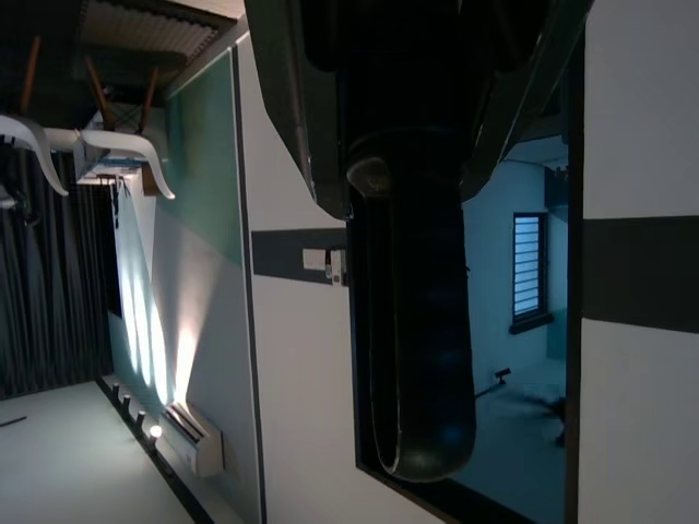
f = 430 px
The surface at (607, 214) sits 70.8 centimetres from the camera.
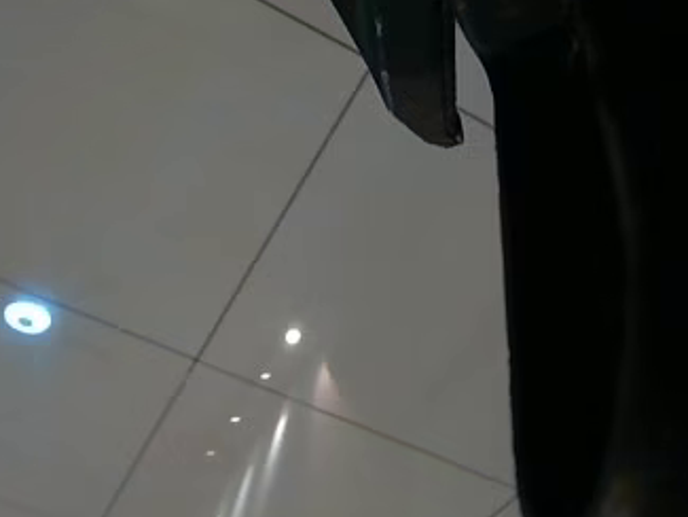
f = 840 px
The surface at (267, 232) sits 86.2 centimetres from the camera.
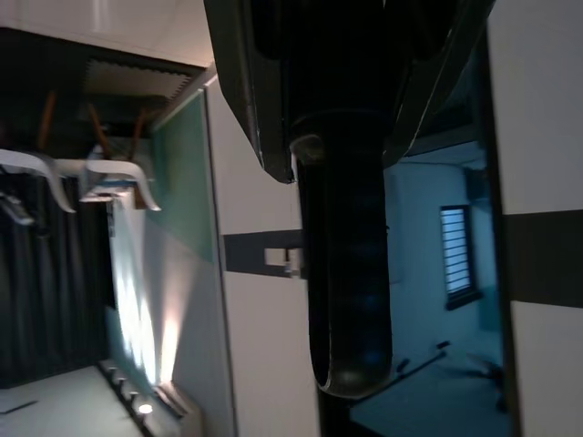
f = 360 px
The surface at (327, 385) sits 7.3 centimetres from the camera.
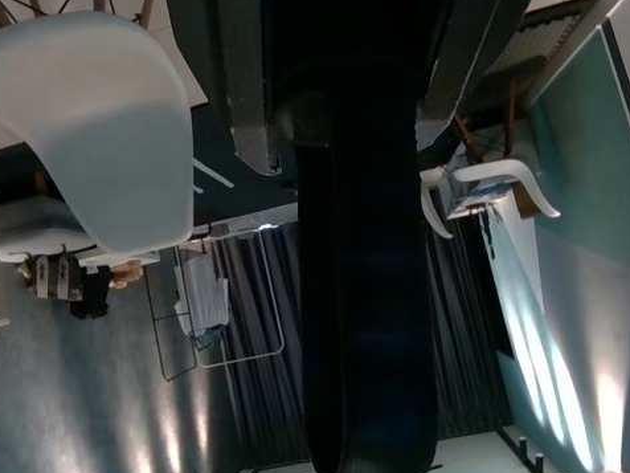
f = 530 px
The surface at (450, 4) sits 6.4 centimetres from the camera.
